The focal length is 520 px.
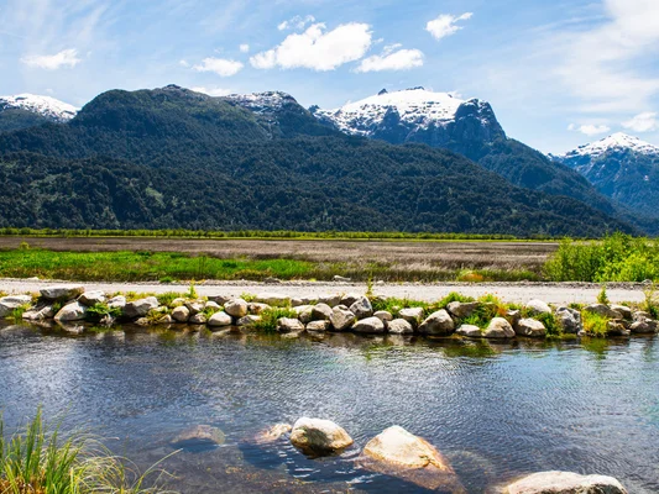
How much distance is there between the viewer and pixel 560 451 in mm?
10145

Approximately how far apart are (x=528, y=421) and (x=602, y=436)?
1475 mm

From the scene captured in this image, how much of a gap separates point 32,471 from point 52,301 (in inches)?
756

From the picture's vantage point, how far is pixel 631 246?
34.8m

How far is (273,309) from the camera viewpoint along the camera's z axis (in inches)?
871

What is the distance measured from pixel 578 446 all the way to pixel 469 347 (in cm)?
815

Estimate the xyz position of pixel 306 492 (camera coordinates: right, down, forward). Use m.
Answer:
(-0.39, 4.02, 8.50)

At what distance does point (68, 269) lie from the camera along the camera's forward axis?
3810 centimetres

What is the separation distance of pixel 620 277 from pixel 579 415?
24399 millimetres

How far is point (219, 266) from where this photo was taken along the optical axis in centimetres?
4105

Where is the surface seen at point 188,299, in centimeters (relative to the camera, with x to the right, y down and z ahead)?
(-651, 243, 2396)

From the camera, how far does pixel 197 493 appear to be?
27.3 ft

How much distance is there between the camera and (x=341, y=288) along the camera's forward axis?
29.4 metres

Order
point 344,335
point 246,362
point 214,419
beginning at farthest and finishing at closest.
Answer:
point 344,335
point 246,362
point 214,419

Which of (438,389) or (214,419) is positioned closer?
(214,419)

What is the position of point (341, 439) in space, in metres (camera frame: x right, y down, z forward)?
(0.24, 3.80, 10.26)

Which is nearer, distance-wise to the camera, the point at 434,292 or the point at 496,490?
the point at 496,490

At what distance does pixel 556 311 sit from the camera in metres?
21.2

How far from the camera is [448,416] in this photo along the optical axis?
11.8 m

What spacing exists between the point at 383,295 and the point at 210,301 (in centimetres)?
800

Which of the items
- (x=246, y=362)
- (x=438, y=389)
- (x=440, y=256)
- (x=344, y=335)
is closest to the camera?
(x=438, y=389)

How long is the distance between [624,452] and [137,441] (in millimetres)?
9557

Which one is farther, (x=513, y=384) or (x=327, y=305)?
(x=327, y=305)
